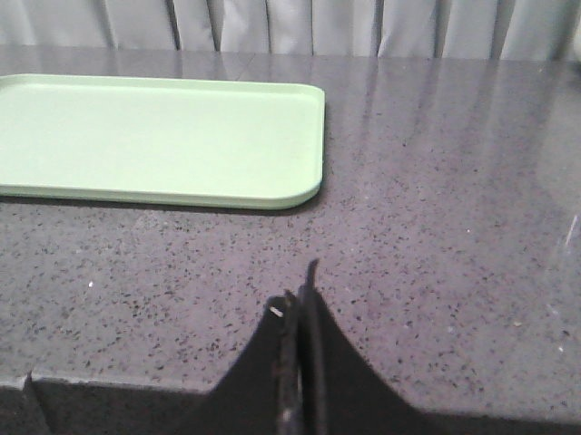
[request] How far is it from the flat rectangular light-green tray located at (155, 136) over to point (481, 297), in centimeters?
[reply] It comes to 29.2 centimeters.
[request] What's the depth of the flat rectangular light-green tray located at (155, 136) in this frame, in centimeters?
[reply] Around 39.4 centimeters.
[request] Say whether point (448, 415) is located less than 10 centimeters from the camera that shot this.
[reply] No
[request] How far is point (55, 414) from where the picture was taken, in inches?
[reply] Close to 7.4 inches.
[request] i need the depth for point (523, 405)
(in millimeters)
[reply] The camera is 174 millimeters from point (523, 405).
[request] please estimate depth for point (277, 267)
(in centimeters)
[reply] The depth is 24.5 centimeters.
